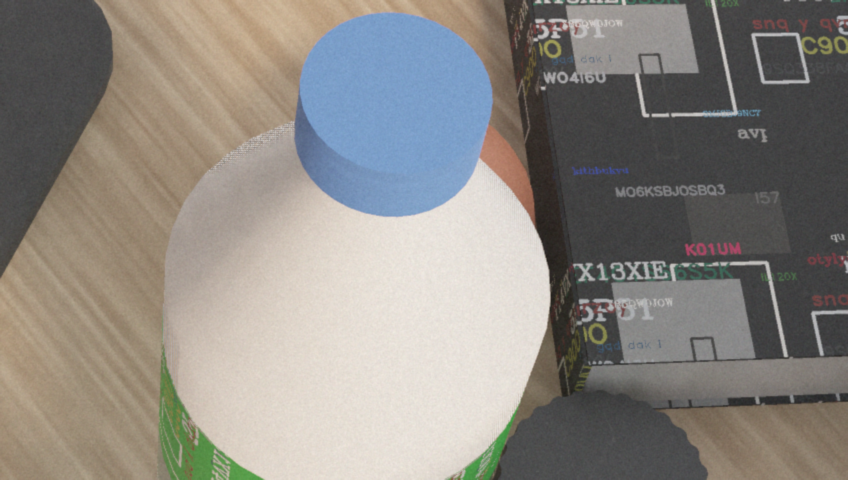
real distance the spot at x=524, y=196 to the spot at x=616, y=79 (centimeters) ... 5.8
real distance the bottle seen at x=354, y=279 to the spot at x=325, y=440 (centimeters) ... 3.3
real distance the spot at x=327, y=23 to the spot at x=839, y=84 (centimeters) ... 13.7
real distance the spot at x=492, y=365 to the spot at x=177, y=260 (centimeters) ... 5.8
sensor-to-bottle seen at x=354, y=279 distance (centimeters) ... 34.5
